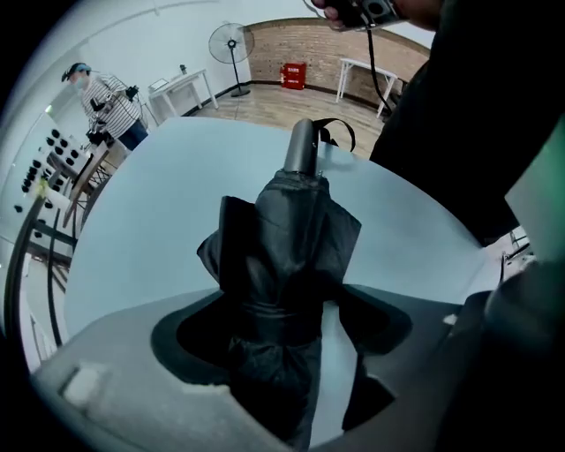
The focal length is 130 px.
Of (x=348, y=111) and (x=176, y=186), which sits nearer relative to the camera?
(x=176, y=186)

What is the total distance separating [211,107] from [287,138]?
3.038 m

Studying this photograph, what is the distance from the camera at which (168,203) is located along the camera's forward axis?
15.1 centimetres

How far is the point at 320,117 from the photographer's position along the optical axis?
1538 millimetres

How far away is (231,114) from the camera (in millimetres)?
1678

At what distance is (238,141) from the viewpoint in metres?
0.198

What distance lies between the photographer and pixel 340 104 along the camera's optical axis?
174.7 centimetres

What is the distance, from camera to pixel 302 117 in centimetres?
153.7

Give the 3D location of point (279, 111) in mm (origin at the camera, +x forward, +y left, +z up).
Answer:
(1625, 82, 1616)

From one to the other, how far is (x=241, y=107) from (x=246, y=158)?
2507 millimetres

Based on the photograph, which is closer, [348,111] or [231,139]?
[231,139]

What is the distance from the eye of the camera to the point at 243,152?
0.607ft

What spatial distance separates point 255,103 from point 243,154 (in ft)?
8.268

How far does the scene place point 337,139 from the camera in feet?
4.358

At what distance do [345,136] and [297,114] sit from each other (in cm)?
77.9

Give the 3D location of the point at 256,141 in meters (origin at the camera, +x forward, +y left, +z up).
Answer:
(0.195, 0.046, 0.130)

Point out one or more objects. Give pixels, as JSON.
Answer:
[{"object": "folded black umbrella", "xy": [287, 257]}, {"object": "light blue table", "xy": [160, 213]}]
